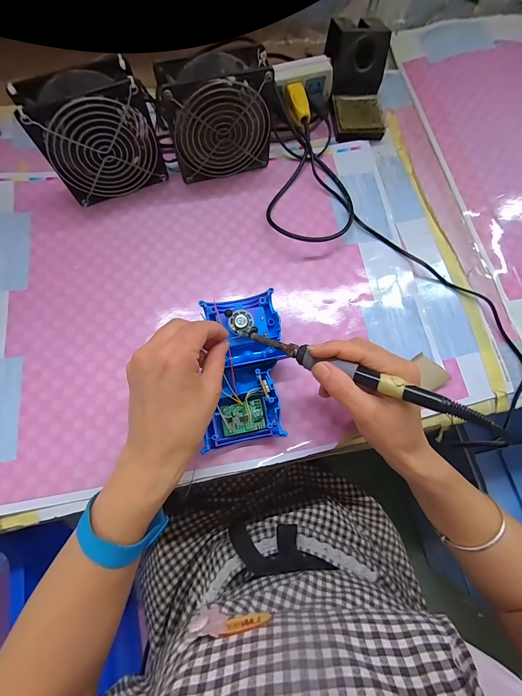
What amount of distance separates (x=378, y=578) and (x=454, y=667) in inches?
8.24

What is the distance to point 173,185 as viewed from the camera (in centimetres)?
40.0

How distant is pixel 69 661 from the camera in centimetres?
19.7

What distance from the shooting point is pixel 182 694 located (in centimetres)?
16.9

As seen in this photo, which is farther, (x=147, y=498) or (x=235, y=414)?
(x=235, y=414)

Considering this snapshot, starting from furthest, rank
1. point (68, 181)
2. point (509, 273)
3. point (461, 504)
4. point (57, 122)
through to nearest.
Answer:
1. point (509, 273)
2. point (68, 181)
3. point (57, 122)
4. point (461, 504)

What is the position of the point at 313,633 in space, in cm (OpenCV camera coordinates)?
(3.4, 18.6, 19.3)

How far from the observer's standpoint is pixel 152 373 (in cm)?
20.8

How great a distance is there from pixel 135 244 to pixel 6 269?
151mm

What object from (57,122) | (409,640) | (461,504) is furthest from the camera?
(57,122)

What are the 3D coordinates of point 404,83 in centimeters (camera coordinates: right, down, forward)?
(22.7, -41.7, 46.9)

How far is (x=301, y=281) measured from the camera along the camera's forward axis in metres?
0.37

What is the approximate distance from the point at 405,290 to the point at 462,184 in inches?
7.80

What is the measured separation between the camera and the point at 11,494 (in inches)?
11.37

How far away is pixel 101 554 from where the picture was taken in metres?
0.20

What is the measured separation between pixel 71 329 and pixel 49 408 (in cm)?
9.0

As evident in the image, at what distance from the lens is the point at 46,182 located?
15.43 inches

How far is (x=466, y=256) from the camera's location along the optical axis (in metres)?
0.39

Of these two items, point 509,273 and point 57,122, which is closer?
point 57,122

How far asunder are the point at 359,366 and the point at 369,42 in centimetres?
44.5

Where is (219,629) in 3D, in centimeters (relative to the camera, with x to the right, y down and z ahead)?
(-2.9, 19.4, 20.4)

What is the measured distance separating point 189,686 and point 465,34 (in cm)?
84.2
